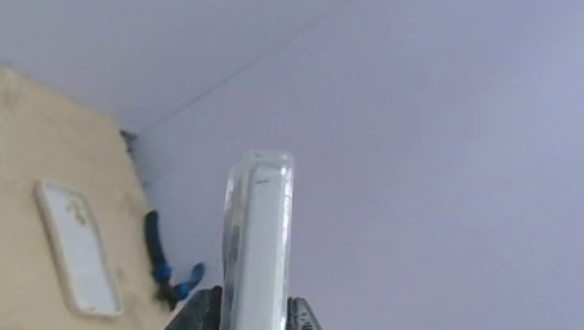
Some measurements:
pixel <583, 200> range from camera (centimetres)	76.9
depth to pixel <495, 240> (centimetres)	79.4
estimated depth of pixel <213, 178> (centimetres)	96.2
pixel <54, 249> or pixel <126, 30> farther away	pixel <126, 30>
